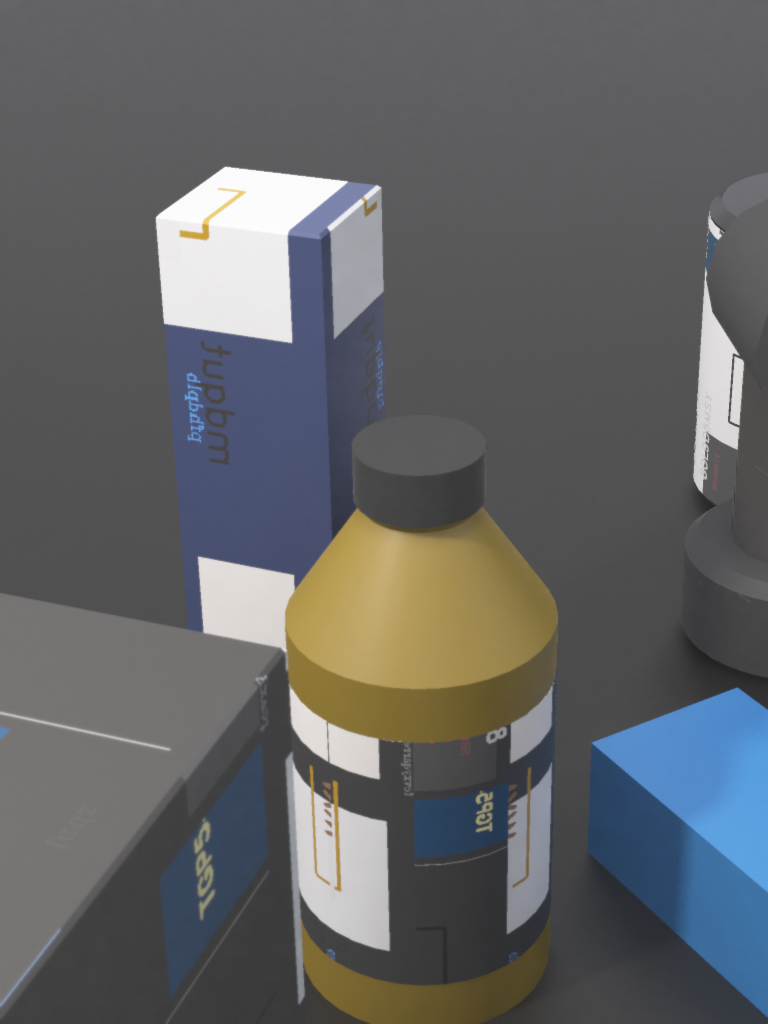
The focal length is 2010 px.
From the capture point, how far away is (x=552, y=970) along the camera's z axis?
19.98 inches

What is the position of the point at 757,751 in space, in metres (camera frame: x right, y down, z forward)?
(0.098, 0.063, 0.526)

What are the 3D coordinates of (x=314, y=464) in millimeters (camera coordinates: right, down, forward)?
(-17, -11, 483)

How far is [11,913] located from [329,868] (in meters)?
0.212

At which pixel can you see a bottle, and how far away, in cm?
[423, 741], 44.7 cm

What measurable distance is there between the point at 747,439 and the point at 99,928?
1.207ft

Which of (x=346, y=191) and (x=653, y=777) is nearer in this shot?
(x=346, y=191)

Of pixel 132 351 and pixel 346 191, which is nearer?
pixel 346 191

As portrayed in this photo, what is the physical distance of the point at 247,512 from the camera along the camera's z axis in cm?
49.7

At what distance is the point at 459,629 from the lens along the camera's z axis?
0.443m

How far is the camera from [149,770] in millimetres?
298

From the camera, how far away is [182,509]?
0.504 meters

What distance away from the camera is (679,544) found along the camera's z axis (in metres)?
0.695

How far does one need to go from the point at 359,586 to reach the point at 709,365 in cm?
28.1

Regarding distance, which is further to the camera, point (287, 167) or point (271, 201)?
point (287, 167)

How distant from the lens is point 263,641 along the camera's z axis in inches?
20.25

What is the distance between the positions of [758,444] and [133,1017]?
0.353m

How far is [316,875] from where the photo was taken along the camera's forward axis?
0.483 meters
